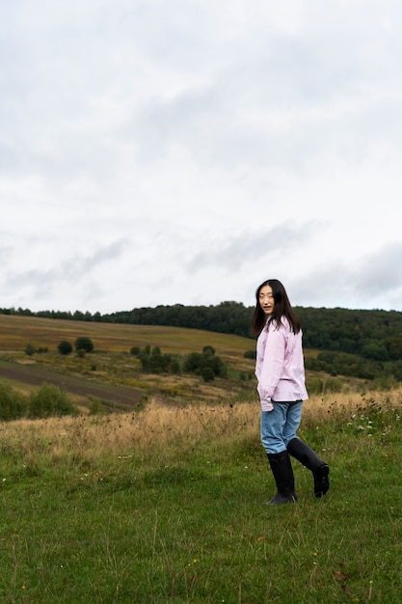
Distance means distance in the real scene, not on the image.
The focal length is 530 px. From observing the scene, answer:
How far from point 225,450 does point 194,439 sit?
3.34ft

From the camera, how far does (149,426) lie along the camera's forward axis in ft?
34.6

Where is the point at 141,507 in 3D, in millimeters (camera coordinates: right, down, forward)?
(-707, 2423, 6242)

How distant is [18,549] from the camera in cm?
486

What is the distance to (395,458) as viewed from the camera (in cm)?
728

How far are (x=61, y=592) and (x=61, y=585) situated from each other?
0.41 feet

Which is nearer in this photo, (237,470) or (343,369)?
(237,470)

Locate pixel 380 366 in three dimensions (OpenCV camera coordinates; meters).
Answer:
(23.81, 8.51, 70.06)

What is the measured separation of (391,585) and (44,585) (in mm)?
2504

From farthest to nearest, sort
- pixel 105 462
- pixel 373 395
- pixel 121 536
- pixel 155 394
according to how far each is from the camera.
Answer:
1. pixel 155 394
2. pixel 373 395
3. pixel 105 462
4. pixel 121 536

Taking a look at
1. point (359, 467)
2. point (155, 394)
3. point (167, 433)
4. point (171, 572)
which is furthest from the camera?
point (155, 394)

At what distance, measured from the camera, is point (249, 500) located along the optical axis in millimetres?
6012

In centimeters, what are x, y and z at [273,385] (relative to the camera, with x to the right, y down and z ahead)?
(76, 88, 558)

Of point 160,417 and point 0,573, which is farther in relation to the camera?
point 160,417

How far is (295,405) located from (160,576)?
2.55 metres

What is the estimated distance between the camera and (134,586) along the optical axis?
3.76m

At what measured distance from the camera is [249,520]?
5129 mm

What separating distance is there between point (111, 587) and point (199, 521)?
5.42ft

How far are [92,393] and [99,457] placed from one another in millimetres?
46615

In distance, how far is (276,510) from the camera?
537cm

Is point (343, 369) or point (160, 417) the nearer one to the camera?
point (160, 417)

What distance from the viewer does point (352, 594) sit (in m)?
3.38

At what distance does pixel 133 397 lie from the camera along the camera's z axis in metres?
54.8
